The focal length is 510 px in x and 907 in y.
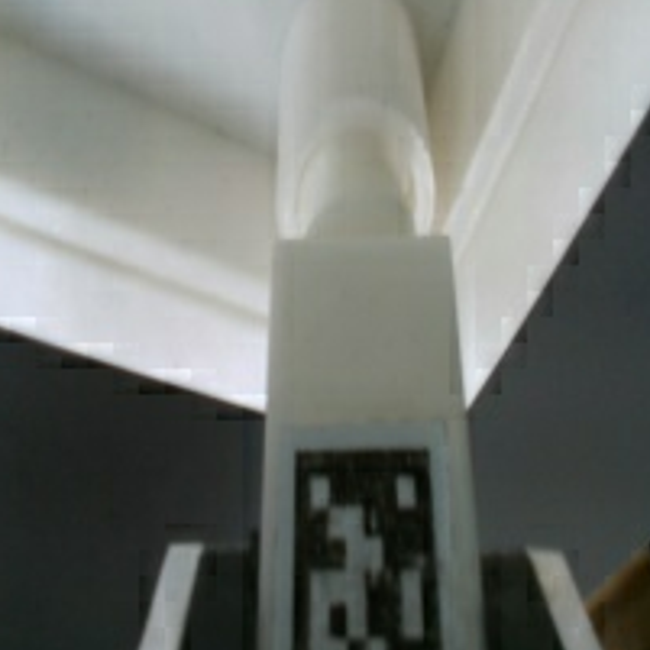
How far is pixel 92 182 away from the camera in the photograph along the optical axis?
0.372ft

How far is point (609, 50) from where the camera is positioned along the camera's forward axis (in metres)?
0.092

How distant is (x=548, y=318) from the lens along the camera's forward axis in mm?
169

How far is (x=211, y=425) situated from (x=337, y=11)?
0.373 feet

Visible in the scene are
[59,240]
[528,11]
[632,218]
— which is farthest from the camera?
[632,218]

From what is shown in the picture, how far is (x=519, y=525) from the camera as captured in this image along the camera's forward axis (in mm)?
234

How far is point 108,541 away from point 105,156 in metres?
0.152

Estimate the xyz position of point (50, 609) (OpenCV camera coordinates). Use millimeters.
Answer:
(-145, 85, 272)

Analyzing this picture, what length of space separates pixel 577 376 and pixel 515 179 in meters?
0.098

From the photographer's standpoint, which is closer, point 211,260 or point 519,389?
point 211,260

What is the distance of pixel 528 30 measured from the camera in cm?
9.1

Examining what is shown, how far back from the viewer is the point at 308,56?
0.359ft

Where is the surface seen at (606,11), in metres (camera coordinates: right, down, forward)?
(0.049, -0.031, 0.088)

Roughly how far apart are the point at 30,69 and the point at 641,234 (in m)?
0.167

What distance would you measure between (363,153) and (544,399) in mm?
130

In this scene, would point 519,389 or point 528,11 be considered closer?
point 528,11

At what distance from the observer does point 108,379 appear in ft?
0.596

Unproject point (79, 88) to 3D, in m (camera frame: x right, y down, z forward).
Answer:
(-0.058, -0.032, 0.122)

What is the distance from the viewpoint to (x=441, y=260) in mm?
79

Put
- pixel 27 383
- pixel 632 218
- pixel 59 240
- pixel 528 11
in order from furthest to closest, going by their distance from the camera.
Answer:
pixel 27 383 → pixel 632 218 → pixel 59 240 → pixel 528 11

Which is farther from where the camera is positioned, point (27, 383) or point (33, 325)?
point (27, 383)

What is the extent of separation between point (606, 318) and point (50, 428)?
0.200 meters

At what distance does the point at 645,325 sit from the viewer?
17.1 centimetres
